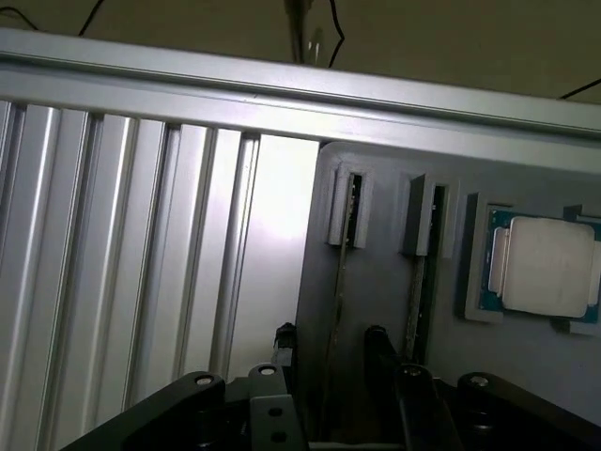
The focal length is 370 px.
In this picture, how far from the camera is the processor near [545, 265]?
16.0 cm.
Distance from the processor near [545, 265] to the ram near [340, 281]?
8.9 cm.
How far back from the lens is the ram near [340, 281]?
16.5 cm.
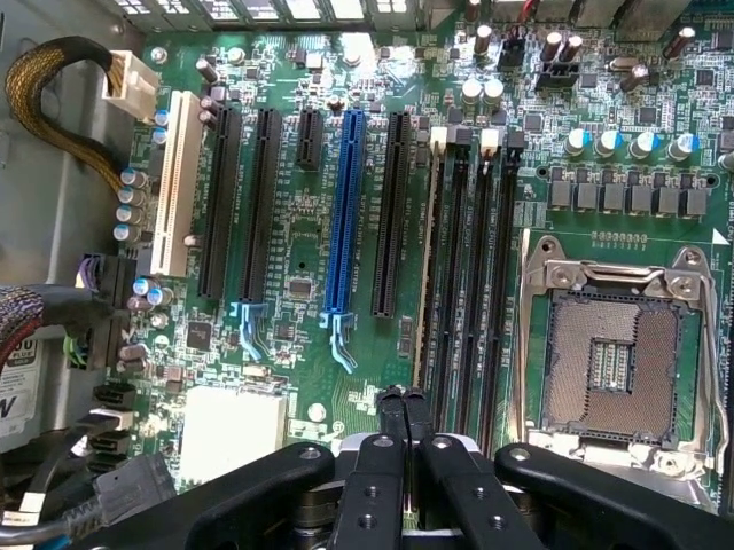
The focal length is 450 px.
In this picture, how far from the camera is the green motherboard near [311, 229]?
20.8 cm.
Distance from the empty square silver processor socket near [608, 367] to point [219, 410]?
16.7 cm.
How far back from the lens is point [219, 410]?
20.1 cm.
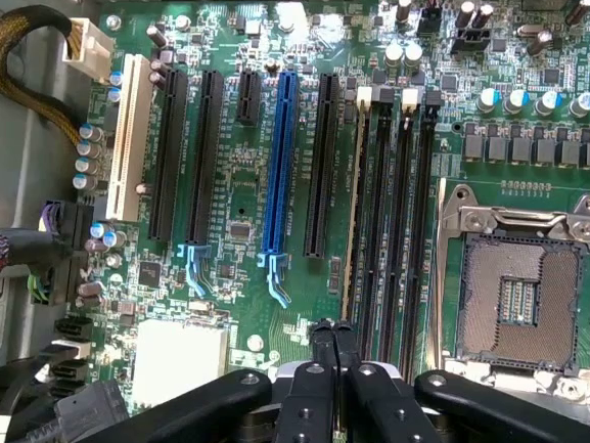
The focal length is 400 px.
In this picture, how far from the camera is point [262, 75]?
21.1 cm.
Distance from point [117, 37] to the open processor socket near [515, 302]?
24.8 cm.
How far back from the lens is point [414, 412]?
8.5 cm.
